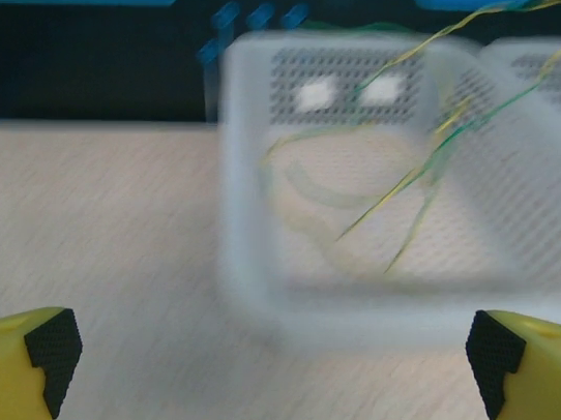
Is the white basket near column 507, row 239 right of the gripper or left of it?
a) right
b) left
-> a)
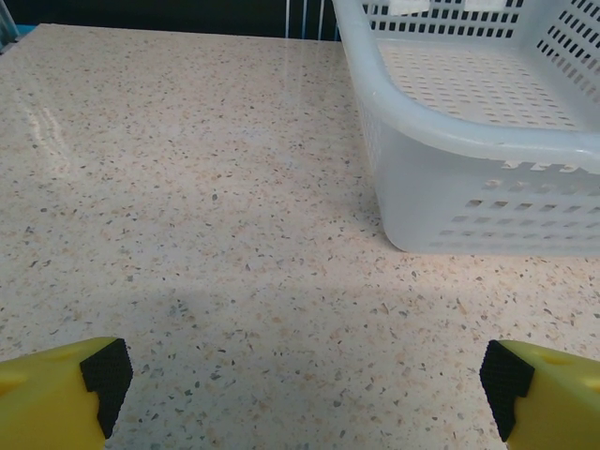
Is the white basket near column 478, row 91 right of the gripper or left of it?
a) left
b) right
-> b)
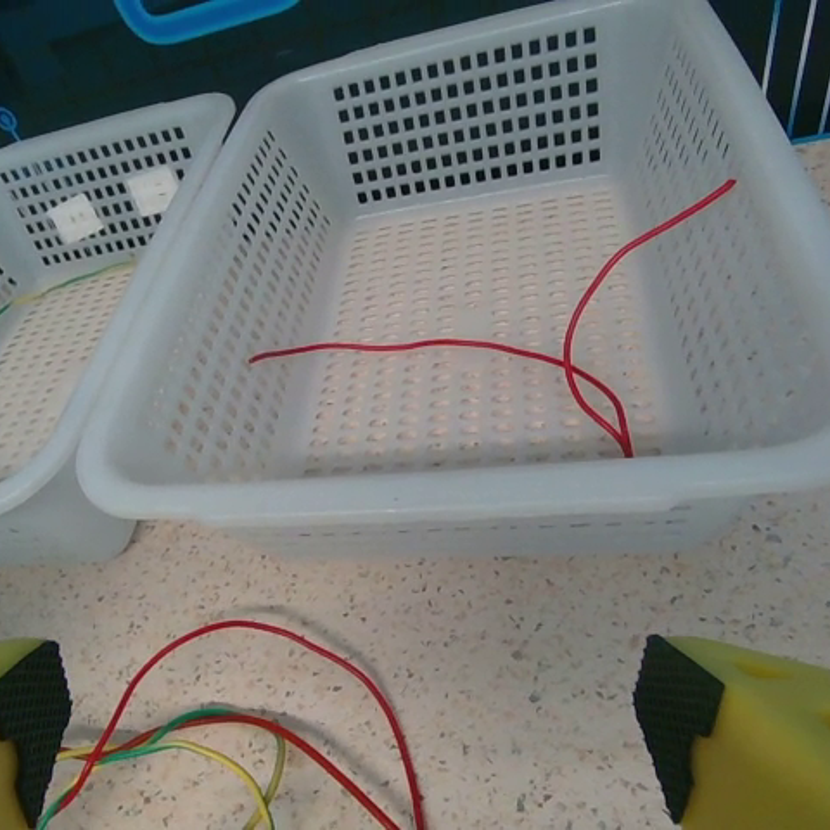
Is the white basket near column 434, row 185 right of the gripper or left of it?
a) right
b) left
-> a)
